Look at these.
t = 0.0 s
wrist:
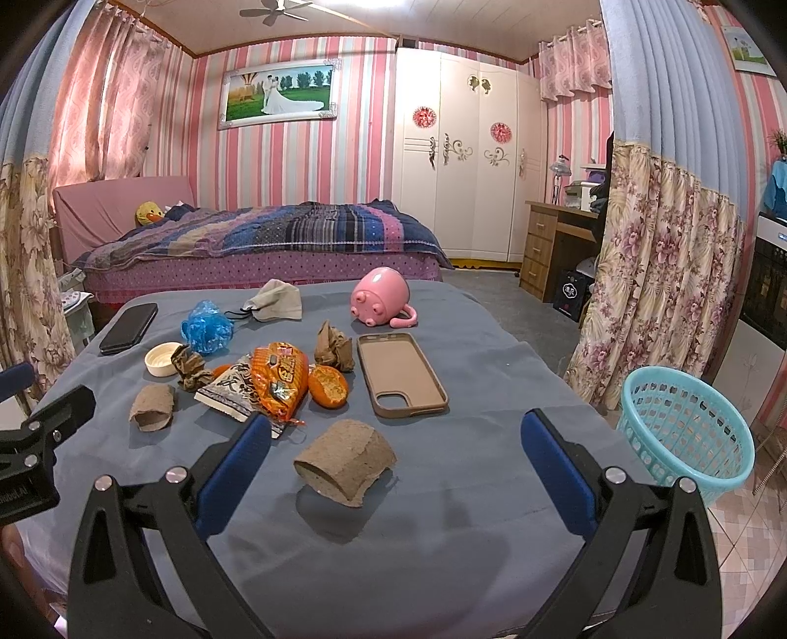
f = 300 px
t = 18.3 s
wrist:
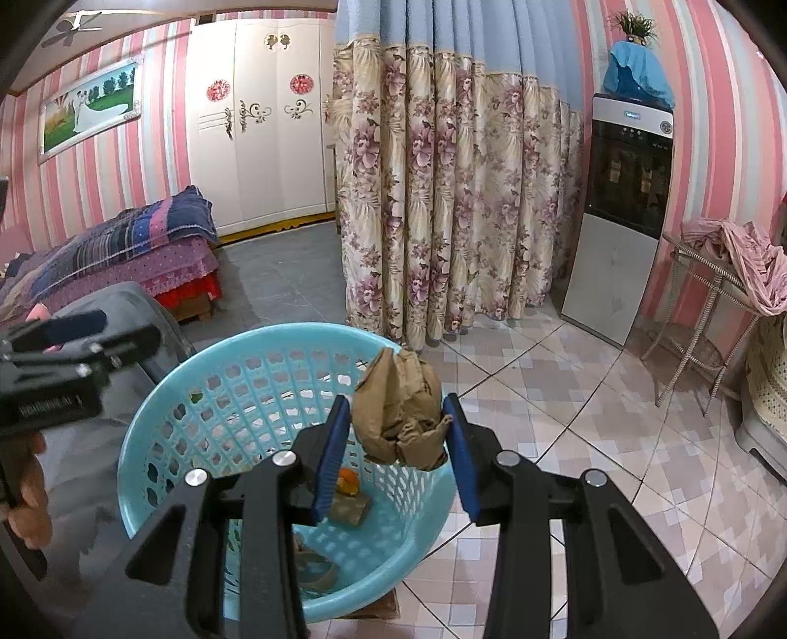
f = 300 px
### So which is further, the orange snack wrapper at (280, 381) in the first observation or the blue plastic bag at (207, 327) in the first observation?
the blue plastic bag

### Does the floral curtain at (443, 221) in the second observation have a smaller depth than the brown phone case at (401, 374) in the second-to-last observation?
nope

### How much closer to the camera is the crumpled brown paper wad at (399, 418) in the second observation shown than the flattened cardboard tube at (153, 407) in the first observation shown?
11.1 centimeters

